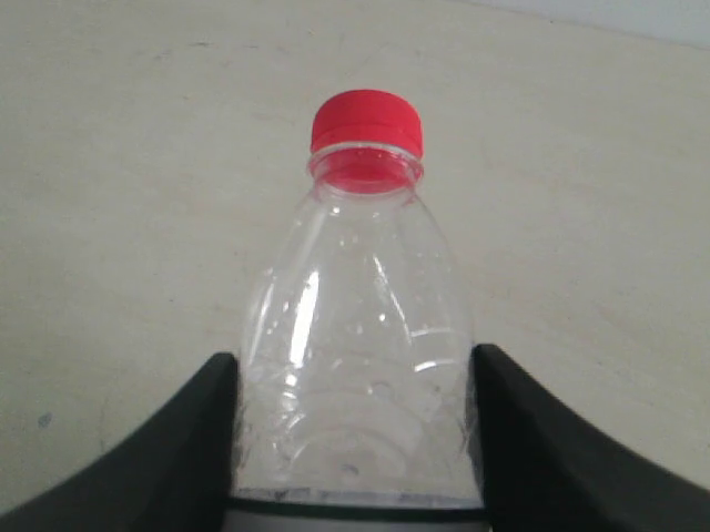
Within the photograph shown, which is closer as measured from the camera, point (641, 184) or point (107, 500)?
point (107, 500)

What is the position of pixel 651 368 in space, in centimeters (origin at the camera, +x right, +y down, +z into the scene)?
(12.1, 5.2, 22.5)

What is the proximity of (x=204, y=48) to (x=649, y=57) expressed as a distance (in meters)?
0.31

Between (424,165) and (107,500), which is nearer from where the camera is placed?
(107,500)

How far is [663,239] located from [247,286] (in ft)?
0.66

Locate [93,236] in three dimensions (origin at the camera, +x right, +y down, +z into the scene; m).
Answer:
(-0.123, -0.002, 0.260)

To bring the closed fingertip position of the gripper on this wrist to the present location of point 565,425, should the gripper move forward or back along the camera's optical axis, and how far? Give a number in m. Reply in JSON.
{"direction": "back", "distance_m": 0.032}

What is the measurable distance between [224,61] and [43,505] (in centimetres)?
33.4

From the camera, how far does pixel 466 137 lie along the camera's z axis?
0.32 meters

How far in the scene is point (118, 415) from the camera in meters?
0.20

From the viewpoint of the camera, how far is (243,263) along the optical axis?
25.1cm

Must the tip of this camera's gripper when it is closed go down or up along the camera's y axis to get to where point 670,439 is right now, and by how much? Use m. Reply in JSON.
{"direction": "down", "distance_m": 0.042}

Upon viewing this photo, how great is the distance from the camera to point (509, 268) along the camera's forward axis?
25.5cm

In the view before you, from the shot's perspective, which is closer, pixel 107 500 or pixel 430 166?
pixel 107 500

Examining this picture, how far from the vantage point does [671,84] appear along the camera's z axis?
36.2 cm

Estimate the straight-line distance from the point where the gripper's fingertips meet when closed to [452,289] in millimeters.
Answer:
130

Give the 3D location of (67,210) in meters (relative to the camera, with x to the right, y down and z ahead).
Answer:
(-0.140, -0.015, 0.271)

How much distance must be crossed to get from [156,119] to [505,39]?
0.805 ft

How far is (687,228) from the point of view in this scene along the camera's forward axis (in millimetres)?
277

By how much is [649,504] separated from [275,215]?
22.1cm

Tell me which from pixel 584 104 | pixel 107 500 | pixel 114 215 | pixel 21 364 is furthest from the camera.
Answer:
pixel 584 104

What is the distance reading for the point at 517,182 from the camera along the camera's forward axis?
29.5cm

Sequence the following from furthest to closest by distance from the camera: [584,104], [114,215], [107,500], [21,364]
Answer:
1. [584,104]
2. [114,215]
3. [21,364]
4. [107,500]

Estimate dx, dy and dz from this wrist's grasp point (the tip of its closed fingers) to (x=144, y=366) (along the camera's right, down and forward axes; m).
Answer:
(-0.082, 0.018, 0.097)

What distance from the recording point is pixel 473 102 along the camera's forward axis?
341 mm

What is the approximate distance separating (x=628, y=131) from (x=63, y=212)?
0.31 meters

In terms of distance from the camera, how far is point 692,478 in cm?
19.7
